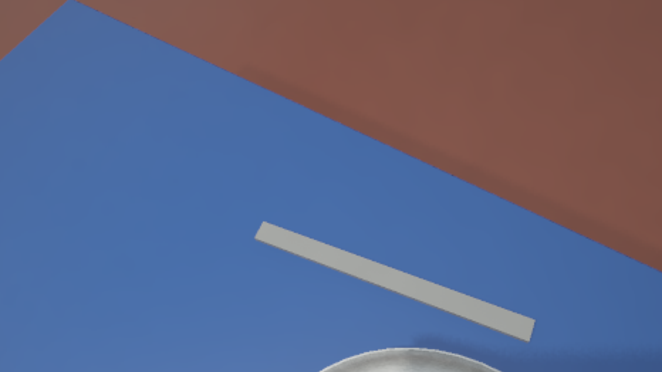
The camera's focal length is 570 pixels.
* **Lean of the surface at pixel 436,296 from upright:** 90°
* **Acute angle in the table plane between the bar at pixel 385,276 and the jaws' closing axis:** 27°
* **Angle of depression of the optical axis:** 59°
